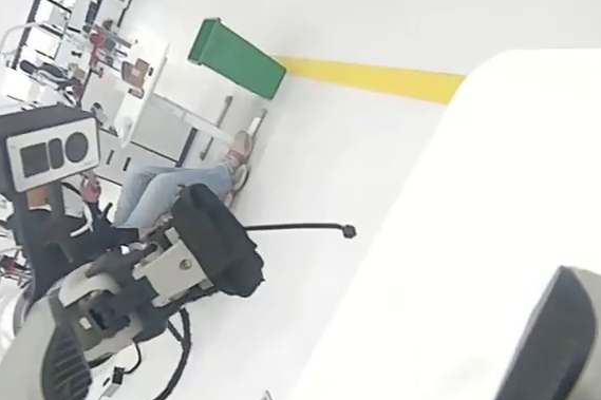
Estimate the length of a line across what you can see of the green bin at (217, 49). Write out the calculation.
Real span ≈ 49.4 cm
Edge pixels: (196, 36), (282, 78)
Span in pixels = √((282 − 196)² + (78 − 36)²) = 96 px
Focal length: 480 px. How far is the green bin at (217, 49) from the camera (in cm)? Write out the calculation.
Depth = focal length × real span / span in pixels = 480 × 49.4 / 96 = 247.0 cm
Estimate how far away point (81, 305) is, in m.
0.227
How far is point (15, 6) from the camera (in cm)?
680.5
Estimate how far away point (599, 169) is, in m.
0.347
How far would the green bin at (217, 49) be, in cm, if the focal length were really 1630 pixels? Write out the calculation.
Depth = focal length × real span / span in pixels = 1630 × 49.4 / 96 = 838.8 cm
